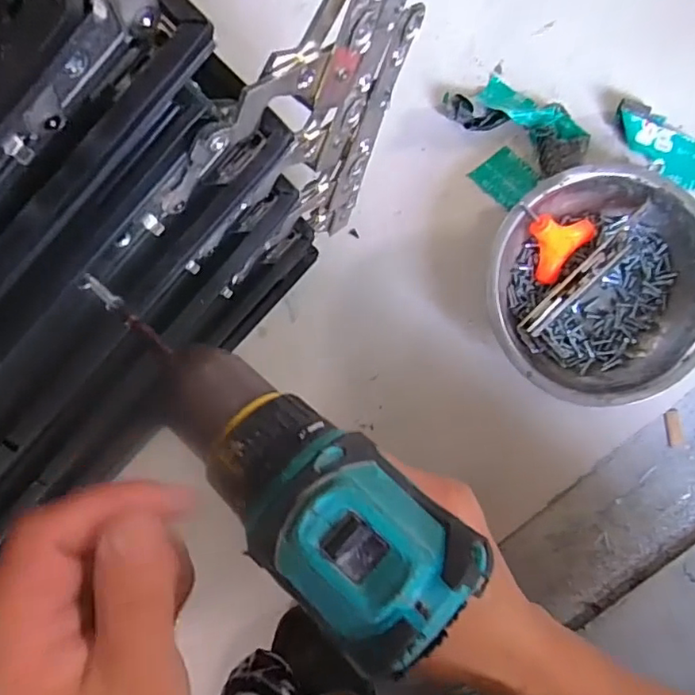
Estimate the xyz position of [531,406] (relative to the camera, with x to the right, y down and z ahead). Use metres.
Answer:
(0.169, 0.054, 0.491)

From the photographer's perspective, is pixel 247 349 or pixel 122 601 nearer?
pixel 122 601

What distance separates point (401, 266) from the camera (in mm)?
508

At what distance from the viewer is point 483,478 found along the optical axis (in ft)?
1.634

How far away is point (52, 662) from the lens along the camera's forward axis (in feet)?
0.576

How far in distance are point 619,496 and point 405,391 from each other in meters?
0.216

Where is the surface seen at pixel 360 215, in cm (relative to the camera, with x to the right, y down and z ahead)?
(1.5, -11.9, 51.2)

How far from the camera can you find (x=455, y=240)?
49.7 cm

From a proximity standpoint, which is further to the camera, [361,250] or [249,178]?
[361,250]

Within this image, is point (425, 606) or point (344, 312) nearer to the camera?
point (425, 606)

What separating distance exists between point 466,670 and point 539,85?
45.7cm

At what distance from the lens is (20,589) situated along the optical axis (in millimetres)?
171

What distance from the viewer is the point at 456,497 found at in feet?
0.789

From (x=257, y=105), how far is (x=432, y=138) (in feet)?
1.003

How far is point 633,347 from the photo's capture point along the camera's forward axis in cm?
46.2

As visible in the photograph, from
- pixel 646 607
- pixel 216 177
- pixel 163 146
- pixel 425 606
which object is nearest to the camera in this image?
pixel 425 606

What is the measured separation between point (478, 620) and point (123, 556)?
0.147 metres

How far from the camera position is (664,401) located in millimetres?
471

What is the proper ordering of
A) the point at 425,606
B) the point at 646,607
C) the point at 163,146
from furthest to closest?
the point at 646,607, the point at 163,146, the point at 425,606

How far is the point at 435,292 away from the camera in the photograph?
503mm

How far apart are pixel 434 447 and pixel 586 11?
0.402 m

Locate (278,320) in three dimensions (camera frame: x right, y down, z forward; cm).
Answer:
(-6.0, -2.5, 52.4)

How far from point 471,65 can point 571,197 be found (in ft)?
0.493
